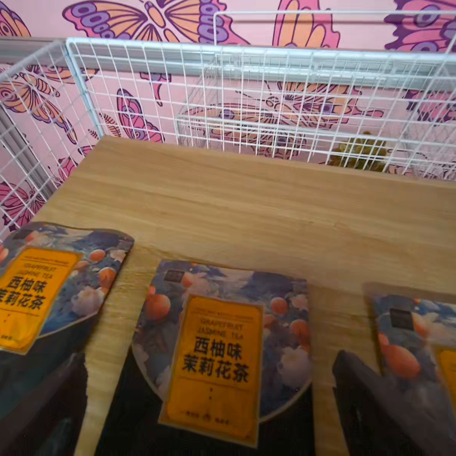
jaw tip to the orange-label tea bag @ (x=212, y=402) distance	0.017 m
